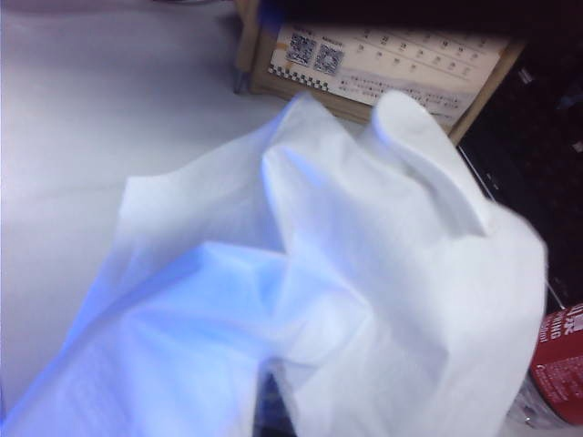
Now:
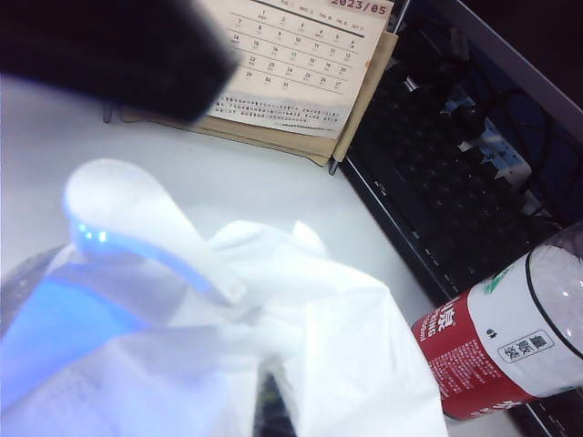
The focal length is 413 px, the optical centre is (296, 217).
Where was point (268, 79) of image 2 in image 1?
[397, 60]
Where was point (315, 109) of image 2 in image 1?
[438, 94]
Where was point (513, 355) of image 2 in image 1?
out of view
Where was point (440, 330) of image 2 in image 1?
[567, 333]
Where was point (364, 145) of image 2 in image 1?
[479, 135]
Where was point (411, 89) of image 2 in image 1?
[527, 81]
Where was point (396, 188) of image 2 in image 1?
[510, 184]
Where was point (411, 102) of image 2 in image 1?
[529, 95]
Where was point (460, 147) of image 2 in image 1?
[574, 146]
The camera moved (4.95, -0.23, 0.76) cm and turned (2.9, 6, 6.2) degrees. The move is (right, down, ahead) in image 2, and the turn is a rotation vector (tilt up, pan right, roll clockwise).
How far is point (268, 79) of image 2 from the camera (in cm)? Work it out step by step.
Match in image 1: (397, 60)
Lens distortion: small
With the camera's turn undone = (397, 60) rotated by (-2.9, -6, -6.2) degrees = (335, 79)
Disparity in x = 335 − 268 = 67 px
Pixels from centre = 335 − 296 = 39 px
Depth = (focal length × move right − pixels from centre × move ahead) / disparity = (413 × 4.95 − 39 × 0.76) / 67 = (2044.35 − 29.64) / 67 = 2014.71 / 67 = 30.1 cm
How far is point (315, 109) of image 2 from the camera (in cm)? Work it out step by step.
Match in image 1: (438, 94)
Lens distortion: small
With the camera's turn undone = (438, 94) rotated by (-2.9, -6, -6.2) degrees = (377, 108)
Disparity in x = 377 − 315 = 62 px
Pixels from centre = 377 − 296 = 81 px
Depth = (focal length × move right − pixels from centre × move ahead) / disparity = (413 × 4.95 − 81 × 0.76) / 62 = (2044.35 − 61.56) / 62 = 1982.79 / 62 = 32.0 cm
